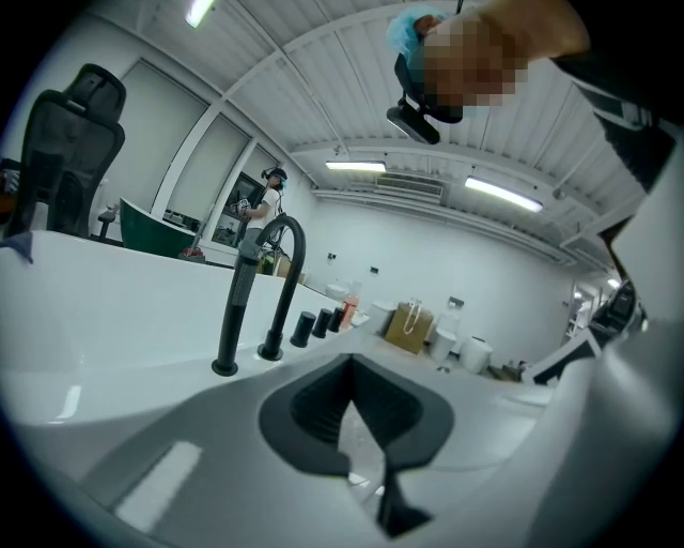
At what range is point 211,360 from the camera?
196 millimetres

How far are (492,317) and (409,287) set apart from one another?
1687 millimetres

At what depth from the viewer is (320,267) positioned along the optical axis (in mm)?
3786

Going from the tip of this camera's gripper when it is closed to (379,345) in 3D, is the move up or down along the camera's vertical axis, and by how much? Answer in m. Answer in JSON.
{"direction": "down", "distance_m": 0.911}

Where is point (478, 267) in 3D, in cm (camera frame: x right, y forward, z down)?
(248.4, 250.5, -12.3)

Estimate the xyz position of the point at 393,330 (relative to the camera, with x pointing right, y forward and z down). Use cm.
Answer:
(71.1, 223.5, 83.3)

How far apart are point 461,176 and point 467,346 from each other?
2.768 metres

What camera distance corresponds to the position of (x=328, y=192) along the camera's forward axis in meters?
3.537

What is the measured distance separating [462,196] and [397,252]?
1640mm

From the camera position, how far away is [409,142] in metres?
1.713

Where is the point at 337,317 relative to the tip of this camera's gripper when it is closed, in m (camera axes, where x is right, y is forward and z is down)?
(-0.037, 0.441, 0.100)

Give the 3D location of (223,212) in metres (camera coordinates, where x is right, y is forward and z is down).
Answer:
(-2.229, 2.431, -1.123)

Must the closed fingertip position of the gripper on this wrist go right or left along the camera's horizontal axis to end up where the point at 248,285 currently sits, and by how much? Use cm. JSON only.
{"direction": "left", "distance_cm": 13.4}

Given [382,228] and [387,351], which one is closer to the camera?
[387,351]

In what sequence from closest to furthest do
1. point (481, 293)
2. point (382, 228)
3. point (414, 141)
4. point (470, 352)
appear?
point (414, 141), point (470, 352), point (481, 293), point (382, 228)

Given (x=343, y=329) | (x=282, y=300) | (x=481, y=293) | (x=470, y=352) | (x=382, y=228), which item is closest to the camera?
(x=282, y=300)

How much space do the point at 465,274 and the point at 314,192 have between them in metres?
3.799

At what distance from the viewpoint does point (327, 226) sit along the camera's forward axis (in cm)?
388.2

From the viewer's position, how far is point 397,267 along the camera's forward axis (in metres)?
3.120

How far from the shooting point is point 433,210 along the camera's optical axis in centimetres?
260.5

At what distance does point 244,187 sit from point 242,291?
3429 mm

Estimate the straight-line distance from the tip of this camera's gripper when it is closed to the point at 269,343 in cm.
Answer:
25.8

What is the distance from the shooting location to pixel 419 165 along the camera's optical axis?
216.0 centimetres

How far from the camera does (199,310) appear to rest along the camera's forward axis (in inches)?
12.13

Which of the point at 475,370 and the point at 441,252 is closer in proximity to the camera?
the point at 475,370

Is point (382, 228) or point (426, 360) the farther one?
point (382, 228)

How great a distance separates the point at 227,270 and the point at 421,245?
314.4cm
